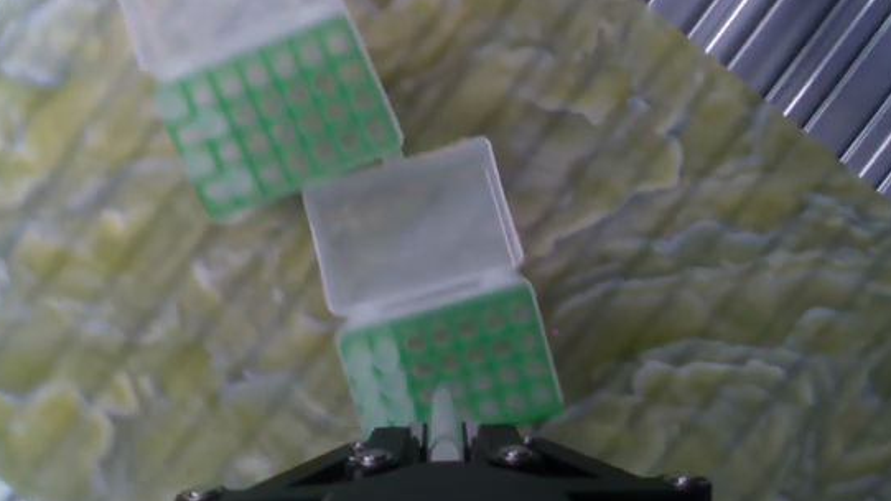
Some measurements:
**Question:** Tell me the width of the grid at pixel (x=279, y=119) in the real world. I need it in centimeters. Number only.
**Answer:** 8.0

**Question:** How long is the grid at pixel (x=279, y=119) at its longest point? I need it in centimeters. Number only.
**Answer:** 11.9

